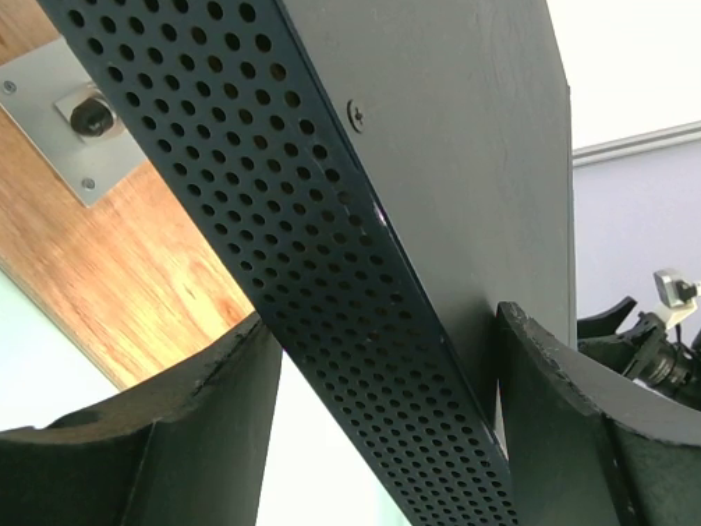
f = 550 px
The real-world distance between the spot at pixel (650, 80) and the small metal plate at pixel (45, 102) is approximately 91.8 cm.
The real-world distance between the spot at pixel (77, 129) and the spot at pixel (346, 182) is approximately 31.3 cm.
The real-world distance between the spot at pixel (130, 48) and the spot at pixel (673, 89) is approximately 104.1 cm.
The real-world distance between the spot at pixel (356, 162) and the spot at pixel (271, 416) is approximately 7.4 cm.
The camera is separated from the small metal plate at pixel (45, 102) by 36.8 cm.
Seen from the camera, of the spot at pixel (130, 48) and the spot at pixel (650, 80) the further one is the spot at pixel (650, 80).
The distance from the camera to the spot at pixel (271, 416) comes out to 14.1 cm.
